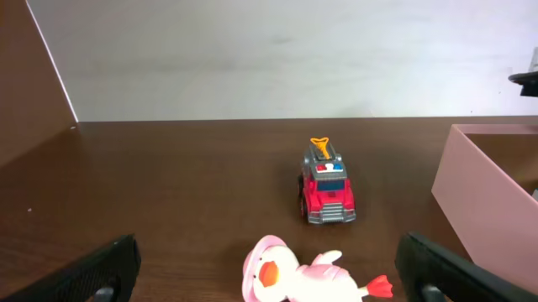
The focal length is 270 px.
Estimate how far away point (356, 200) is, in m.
0.37
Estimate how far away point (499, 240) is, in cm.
24.3
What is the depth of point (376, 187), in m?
0.40
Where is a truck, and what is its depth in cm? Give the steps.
Pixel: (325, 194)
Edge pixels: (319, 138), (329, 222)
Apparent size = sqrt((329 - 319)**2 + (222 - 138)**2) = 85 px
True size ~ 11.0 cm
Depth = focal length * true size / apparent size = 270 * 11.0 / 85 = 34.9 cm
